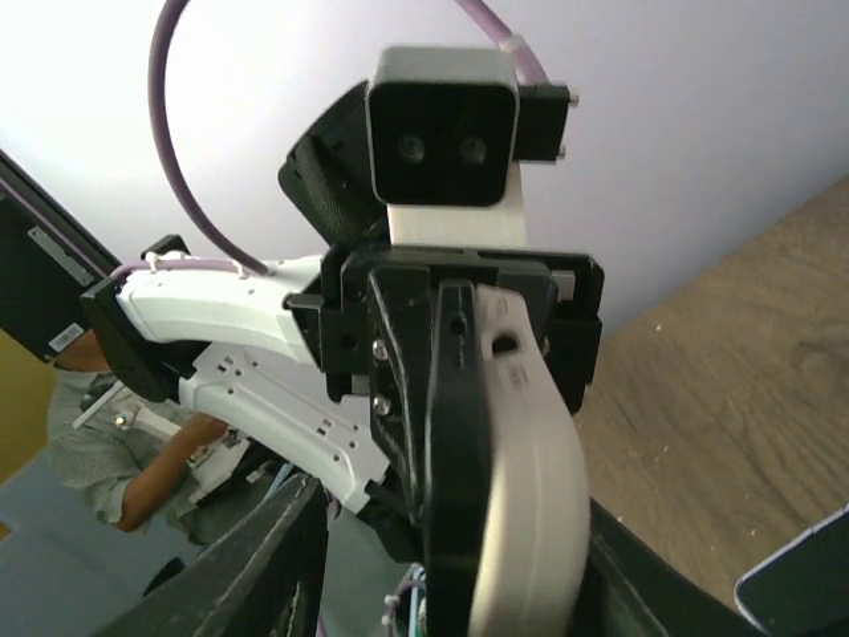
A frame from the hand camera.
> In the direction the gripper is pointing, how far off is the black phone at (793, 596)? Use meters. Tell me briefly.
Around 0.136 m to go.
> Robot, how far up or down in your own frame do you need to shift to line up with the black phone at (793, 596)? Use meters. Tell me briefly.
Jog 0.205 m down.
> The black phone at (793, 596) sits on which side of the fingers, left or right? Tell me briefly.
That's right.
